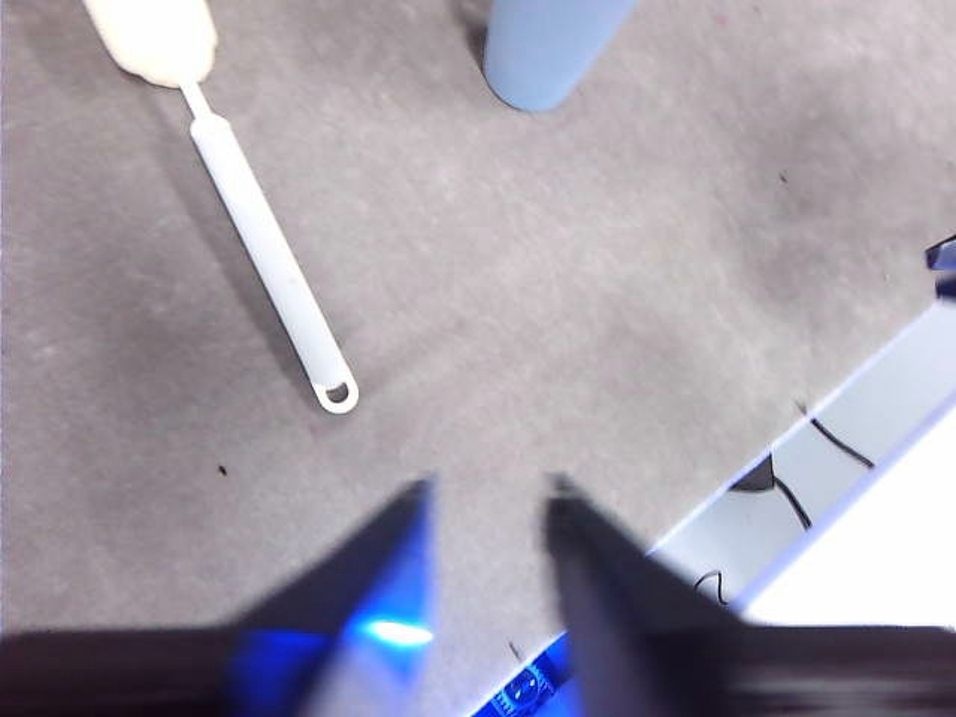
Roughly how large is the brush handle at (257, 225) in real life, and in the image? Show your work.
Real span ≈ 17.2 cm
Edge pixels: (203, 112), (346, 411)
Span in pixels = sqrt((346 - 203)^2 + (411 - 112)^2) = 331 px
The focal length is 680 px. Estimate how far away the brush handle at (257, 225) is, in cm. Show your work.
Distance = focal length * real span / span in pixels = 680 * 17.2 / 331 = 35.3 cm
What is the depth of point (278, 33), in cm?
40.6
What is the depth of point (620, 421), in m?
0.37
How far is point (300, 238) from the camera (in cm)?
36.2
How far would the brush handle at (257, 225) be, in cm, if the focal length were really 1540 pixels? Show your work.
Distance = focal length * real span / span in pixels = 1540 * 17.2 / 331 = 80.0 cm
